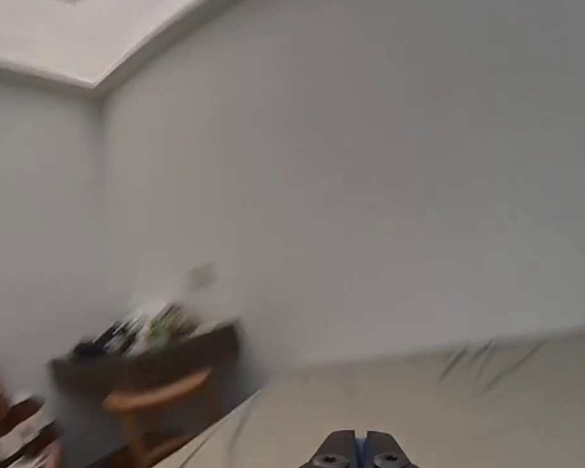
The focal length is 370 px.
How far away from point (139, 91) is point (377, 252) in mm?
1852

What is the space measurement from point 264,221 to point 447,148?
2.816 ft

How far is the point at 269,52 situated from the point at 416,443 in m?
1.731

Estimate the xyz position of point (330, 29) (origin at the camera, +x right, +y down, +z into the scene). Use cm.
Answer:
(13.5, -94.0, 152.0)

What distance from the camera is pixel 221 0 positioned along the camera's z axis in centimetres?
172.8

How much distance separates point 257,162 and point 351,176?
47.2cm

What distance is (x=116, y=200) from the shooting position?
7.447 ft

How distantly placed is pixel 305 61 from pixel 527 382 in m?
1.563

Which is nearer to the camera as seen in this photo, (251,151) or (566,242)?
(566,242)

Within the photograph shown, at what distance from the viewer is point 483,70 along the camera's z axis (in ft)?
3.924

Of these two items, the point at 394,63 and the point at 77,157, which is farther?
the point at 77,157

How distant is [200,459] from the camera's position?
2.912ft

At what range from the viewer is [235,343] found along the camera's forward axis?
171.7cm

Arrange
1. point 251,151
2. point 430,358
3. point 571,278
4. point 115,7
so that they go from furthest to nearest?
point 115,7, point 251,151, point 430,358, point 571,278

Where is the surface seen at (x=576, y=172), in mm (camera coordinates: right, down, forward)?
(1001, -254, 1033)

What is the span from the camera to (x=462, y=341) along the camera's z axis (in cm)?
124.3

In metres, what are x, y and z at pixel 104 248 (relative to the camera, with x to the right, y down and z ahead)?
(-1.256, 0.070, 2.261)

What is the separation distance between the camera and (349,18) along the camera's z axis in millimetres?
1473

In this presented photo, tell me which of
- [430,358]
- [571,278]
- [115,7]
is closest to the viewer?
[571,278]

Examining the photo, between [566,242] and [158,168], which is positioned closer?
[566,242]

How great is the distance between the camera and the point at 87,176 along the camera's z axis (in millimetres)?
2256

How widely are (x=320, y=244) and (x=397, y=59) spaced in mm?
847

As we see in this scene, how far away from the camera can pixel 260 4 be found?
1722mm
